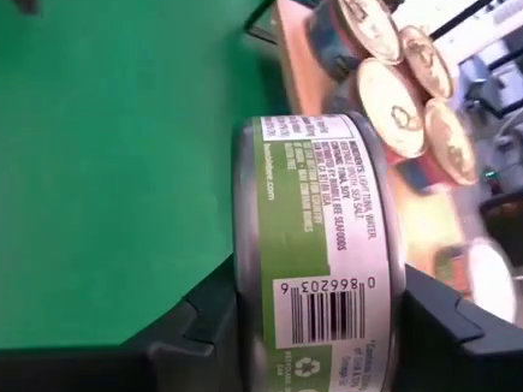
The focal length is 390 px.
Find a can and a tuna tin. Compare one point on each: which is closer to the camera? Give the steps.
Can: pixel (318, 251), depth ≈ 7.6 cm
Tuna tin: pixel (374, 95), depth ≈ 29.0 cm
Compare the depths: 7.6 < 29.0
Answer: can
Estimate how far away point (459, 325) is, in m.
0.064
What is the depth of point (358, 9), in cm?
32.3
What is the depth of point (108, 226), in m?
0.222
